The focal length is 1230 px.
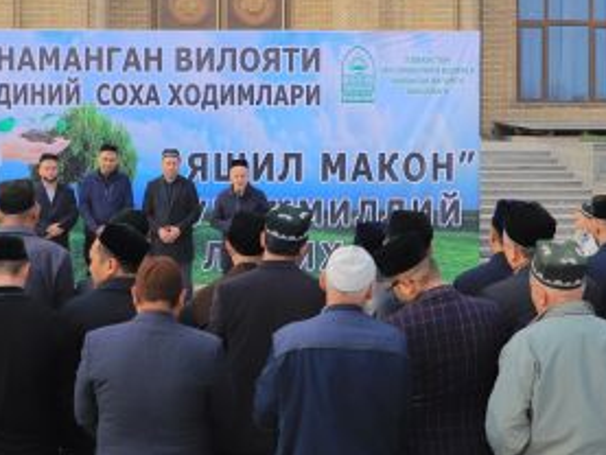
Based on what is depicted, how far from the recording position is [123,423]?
170 inches

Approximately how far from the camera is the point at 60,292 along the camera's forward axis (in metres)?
6.08

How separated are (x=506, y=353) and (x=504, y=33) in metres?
17.2

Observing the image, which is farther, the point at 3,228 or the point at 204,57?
the point at 204,57

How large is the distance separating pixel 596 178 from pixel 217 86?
791 centimetres

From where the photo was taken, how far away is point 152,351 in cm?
428

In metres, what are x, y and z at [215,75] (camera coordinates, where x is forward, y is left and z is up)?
(9.42, 0.68, 1.18)

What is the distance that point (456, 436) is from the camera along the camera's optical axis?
176 inches

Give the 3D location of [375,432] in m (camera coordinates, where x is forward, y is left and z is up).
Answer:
(4.10, -0.23, -0.67)

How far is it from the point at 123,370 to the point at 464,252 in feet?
18.1

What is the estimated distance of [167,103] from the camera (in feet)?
30.7

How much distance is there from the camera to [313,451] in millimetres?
4058

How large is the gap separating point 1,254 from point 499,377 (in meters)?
1.81

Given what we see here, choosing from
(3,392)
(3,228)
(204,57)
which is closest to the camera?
(3,392)

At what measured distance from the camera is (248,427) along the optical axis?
454cm

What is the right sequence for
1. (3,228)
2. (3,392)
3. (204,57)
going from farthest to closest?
(204,57) → (3,228) → (3,392)

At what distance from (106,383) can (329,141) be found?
212 inches

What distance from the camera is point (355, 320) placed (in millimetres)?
4085

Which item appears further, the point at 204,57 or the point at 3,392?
the point at 204,57

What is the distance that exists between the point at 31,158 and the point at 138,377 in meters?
5.15

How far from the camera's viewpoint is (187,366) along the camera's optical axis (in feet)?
14.1

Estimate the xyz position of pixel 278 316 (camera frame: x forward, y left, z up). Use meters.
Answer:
(4.69, 0.09, -0.33)
